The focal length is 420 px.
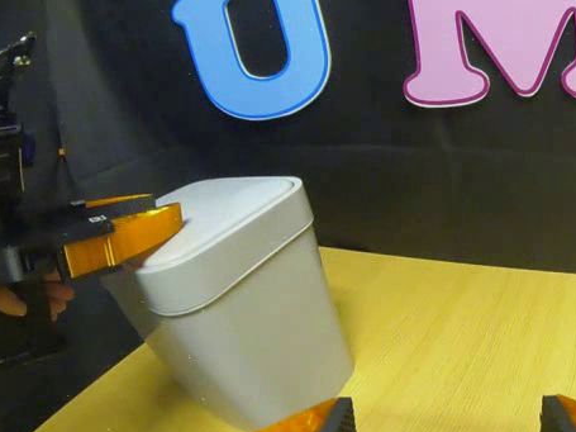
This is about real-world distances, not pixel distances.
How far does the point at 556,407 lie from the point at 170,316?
0.343 m

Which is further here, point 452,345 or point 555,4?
point 452,345

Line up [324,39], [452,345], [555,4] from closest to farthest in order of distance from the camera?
[555,4]
[452,345]
[324,39]

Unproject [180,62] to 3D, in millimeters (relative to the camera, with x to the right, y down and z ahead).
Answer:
(-274, -390, 864)

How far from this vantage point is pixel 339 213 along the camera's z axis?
2.634 ft

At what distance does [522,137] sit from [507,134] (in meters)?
0.022

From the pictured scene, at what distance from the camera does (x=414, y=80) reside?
544 mm

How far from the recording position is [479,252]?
2.104 ft

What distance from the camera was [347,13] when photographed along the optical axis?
558mm

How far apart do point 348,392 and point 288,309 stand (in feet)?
0.542

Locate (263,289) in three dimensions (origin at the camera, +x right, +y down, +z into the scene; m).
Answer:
(-0.027, 0.084, 0.414)

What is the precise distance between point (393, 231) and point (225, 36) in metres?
0.547

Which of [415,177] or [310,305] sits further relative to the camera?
[415,177]

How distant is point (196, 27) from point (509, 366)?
0.893m

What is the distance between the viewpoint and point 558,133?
44.4 cm

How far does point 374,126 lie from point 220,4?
0.425 m

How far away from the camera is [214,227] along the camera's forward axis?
38.6 centimetres

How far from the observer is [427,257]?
2.380 feet

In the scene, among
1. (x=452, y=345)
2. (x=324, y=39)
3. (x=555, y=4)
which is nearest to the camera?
(x=555, y=4)

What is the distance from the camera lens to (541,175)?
19.42 inches

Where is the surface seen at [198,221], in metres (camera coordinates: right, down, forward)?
(-0.095, 0.005, 0.418)

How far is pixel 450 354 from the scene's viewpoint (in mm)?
481

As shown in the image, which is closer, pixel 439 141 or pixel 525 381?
pixel 525 381
